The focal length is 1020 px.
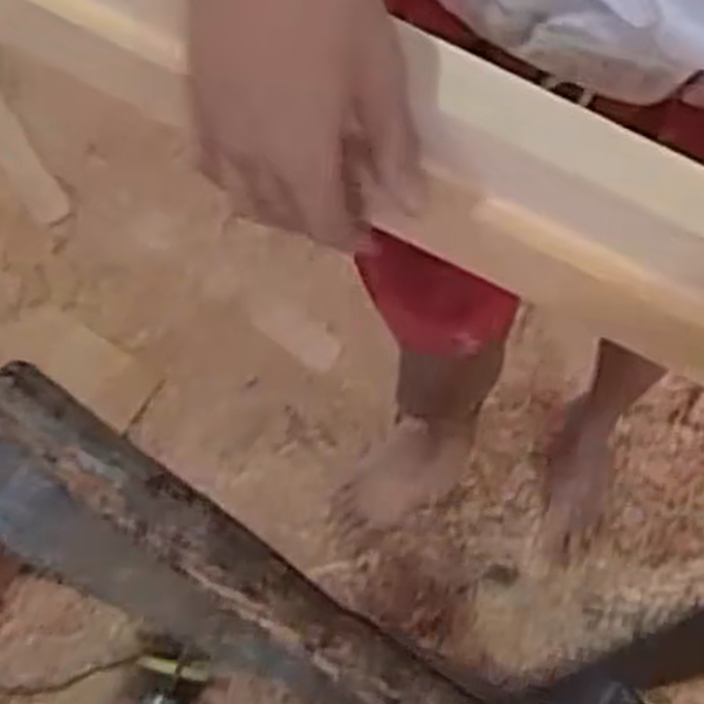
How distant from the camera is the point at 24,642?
128.8cm

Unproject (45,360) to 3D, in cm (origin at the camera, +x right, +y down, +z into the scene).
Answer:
(-39.6, 1.7, 139.7)

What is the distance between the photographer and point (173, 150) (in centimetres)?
152.3

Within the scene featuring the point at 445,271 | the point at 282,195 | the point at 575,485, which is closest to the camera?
the point at 282,195

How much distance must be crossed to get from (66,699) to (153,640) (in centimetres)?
12.7

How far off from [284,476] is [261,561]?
88.4 centimetres

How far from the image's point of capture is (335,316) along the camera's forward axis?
140.4cm

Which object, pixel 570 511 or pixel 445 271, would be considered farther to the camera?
pixel 570 511

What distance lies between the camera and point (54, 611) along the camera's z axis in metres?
1.294

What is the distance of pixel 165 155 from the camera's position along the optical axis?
1.521m

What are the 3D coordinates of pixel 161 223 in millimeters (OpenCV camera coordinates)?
(-257, -170, 1477)

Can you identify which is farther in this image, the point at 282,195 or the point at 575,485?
the point at 575,485

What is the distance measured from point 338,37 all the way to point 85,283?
1.077 metres

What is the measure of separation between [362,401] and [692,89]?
0.913m

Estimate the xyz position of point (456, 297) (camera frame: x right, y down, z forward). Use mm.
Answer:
(74, -37, 723)

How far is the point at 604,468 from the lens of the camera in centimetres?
130.4

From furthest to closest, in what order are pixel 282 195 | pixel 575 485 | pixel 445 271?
1. pixel 575 485
2. pixel 445 271
3. pixel 282 195

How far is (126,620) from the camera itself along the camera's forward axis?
128.7cm

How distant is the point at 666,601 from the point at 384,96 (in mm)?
1005

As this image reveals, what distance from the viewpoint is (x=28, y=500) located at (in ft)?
1.647

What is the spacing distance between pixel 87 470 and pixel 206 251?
98.7cm

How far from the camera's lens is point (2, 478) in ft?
1.656
